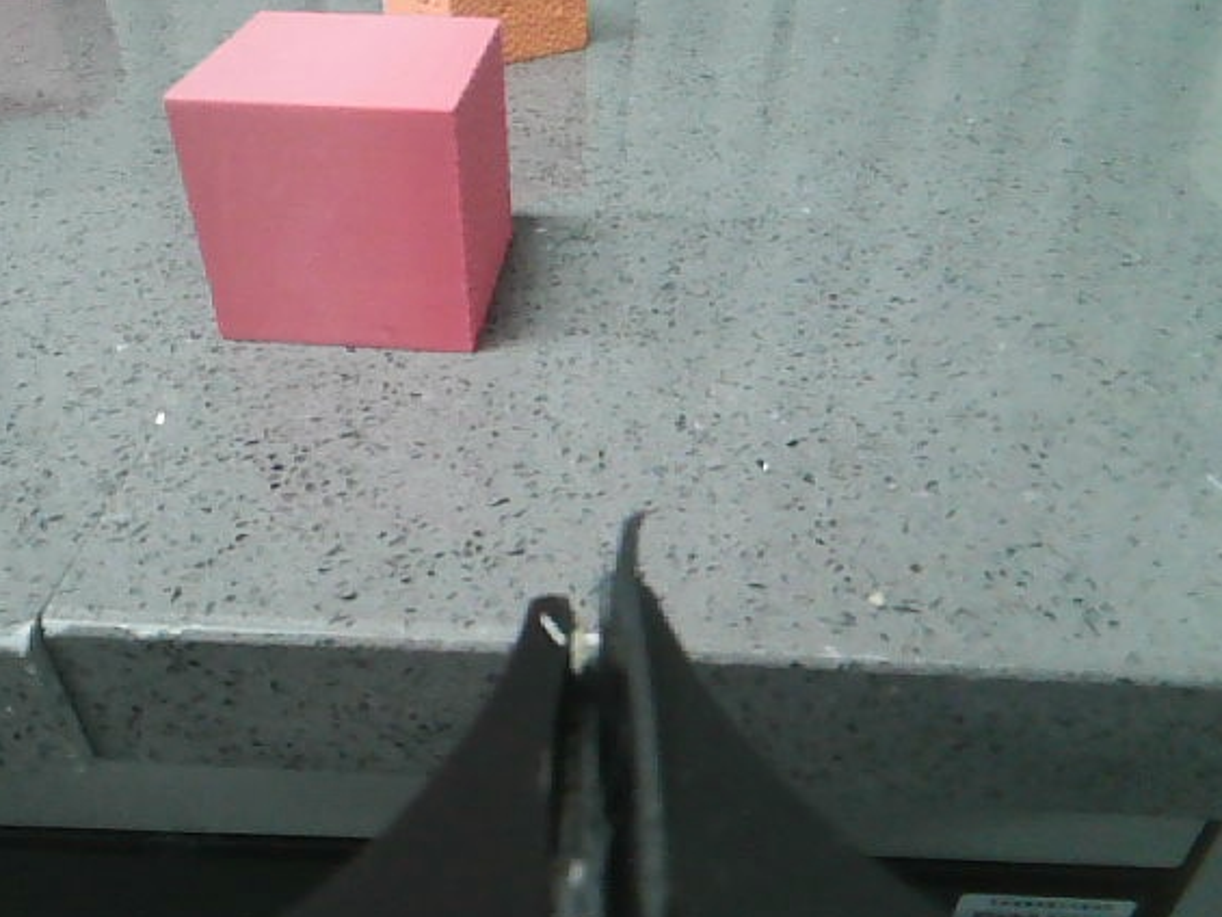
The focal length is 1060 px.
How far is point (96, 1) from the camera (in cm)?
48.8
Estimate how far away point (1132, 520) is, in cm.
20.2
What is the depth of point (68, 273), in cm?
28.5
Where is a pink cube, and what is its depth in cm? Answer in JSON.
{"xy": [349, 178], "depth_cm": 22.8}
